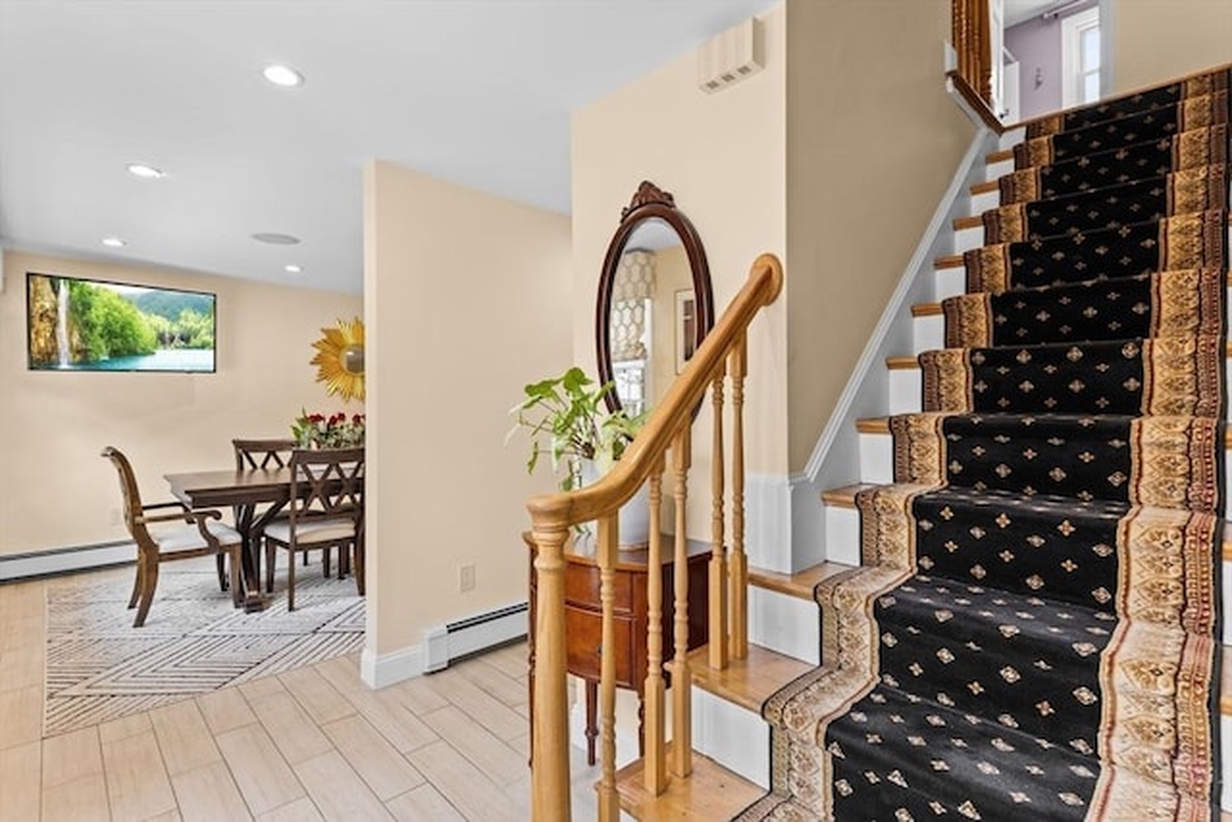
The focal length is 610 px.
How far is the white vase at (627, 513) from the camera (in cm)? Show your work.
Endpoints: (586, 460), (641, 548)
Real span ≈ 30.6 cm
Apparent span = √((641 − 586)² + (548 − 460)²) = 104 px
Depth = focal length × real span / apparent span = 610 × 30.6 / 104 = 179.5 cm
